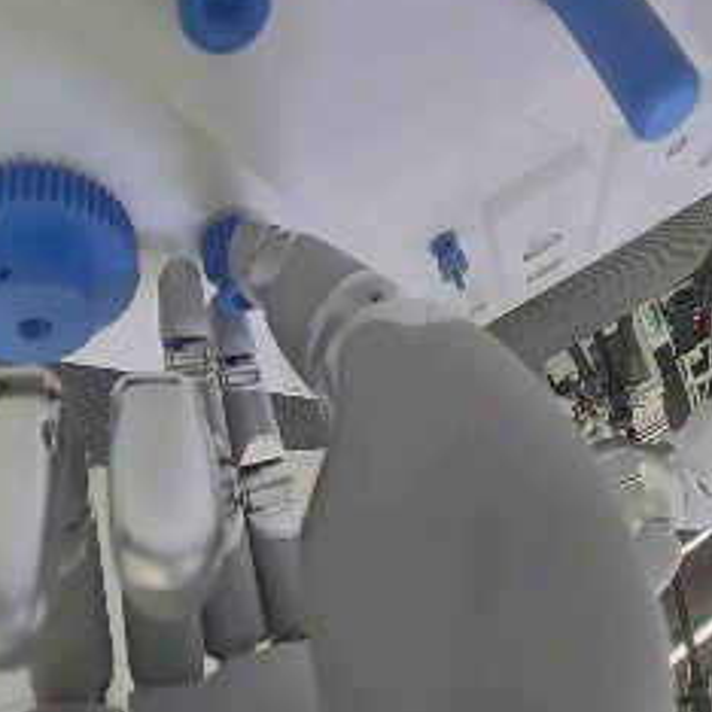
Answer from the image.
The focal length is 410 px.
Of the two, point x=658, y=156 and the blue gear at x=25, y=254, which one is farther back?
point x=658, y=156
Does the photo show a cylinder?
yes
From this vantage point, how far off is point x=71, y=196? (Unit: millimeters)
83
